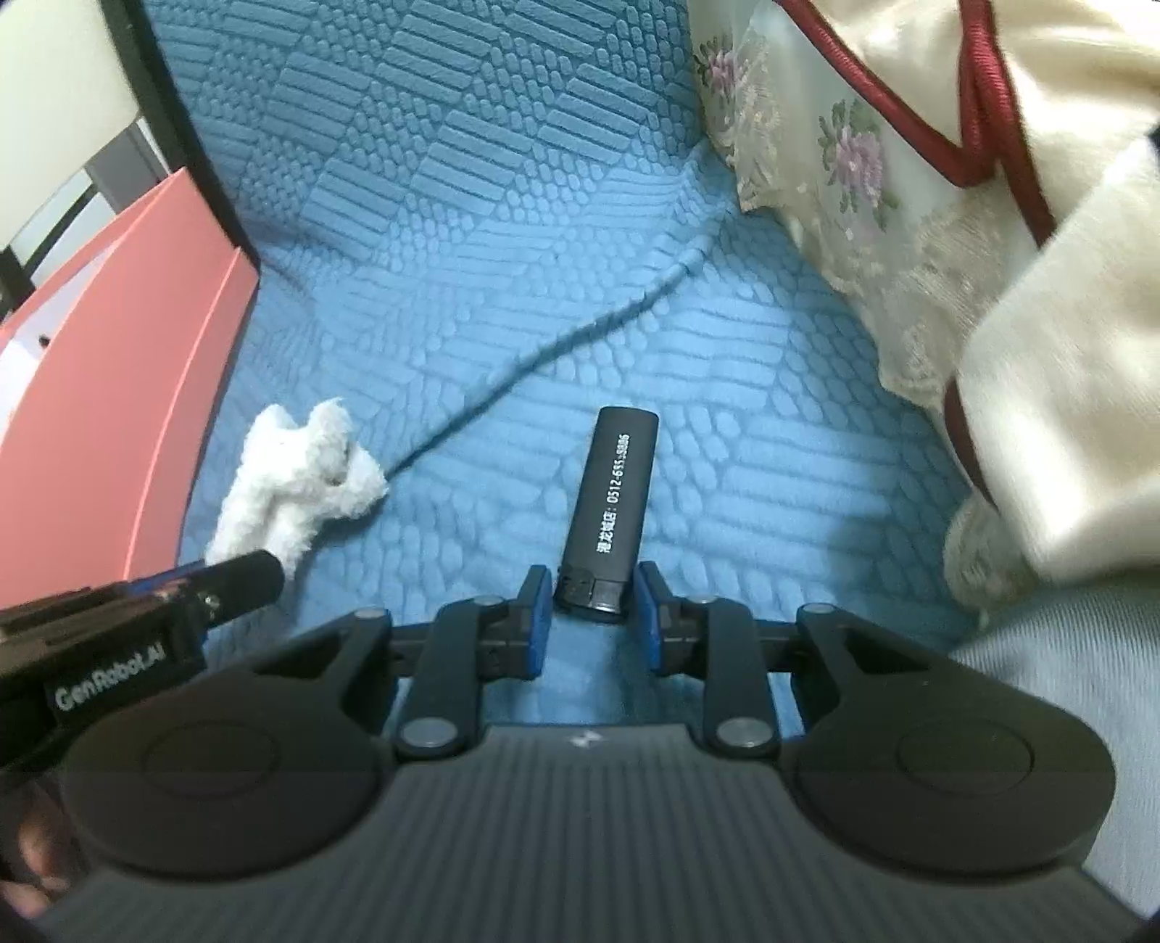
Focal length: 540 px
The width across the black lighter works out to 0.9 inches.
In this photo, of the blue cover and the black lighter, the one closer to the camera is the black lighter.
